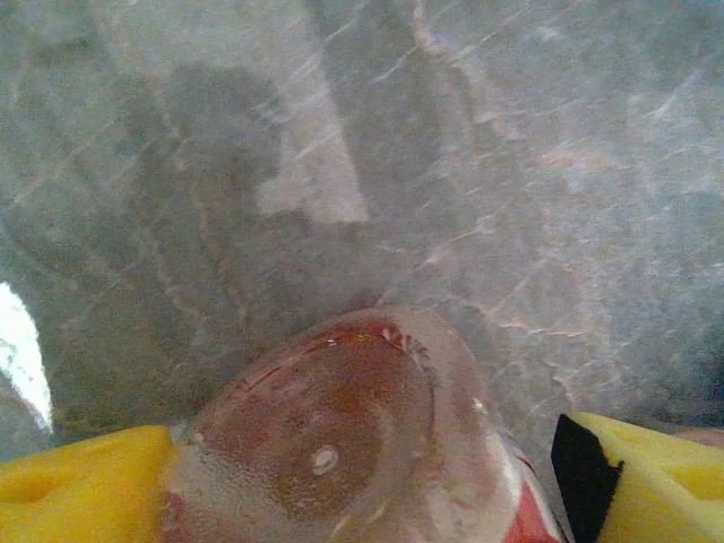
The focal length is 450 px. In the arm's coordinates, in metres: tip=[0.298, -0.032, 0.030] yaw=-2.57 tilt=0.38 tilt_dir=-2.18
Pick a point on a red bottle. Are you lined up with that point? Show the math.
Red bottle: pixel (328, 447)
Spot straight below the gripper: (333, 384)
Error right in the image ≈ -0.010 m
Error up in the image ≈ 0.008 m (as if seen from straight overhead; perspective puts the point's pixel below the landing spot)
Image right, in the arm's axes = (cos(yaw), sin(yaw)) = (cos(-2.57), sin(-2.57)) = (-0.841, -0.541)
Image up, in the arm's axes = (-sin(yaw), cos(yaw)) = (0.541, -0.841)
Move = error right · image right + error up · image up = -0.010 · (-0.841, -0.541) + 0.008 · (0.541, -0.841) = (0.013, -0.001) m
New position = tip + move = (0.298, -0.032) + (0.013, -0.001) = (0.311, -0.033) m
Distance to move = √(0.013² + (-0.001)²) = 0.013 m
Lined up (within 0.02 m)? 0.013 < 0.02, so yes
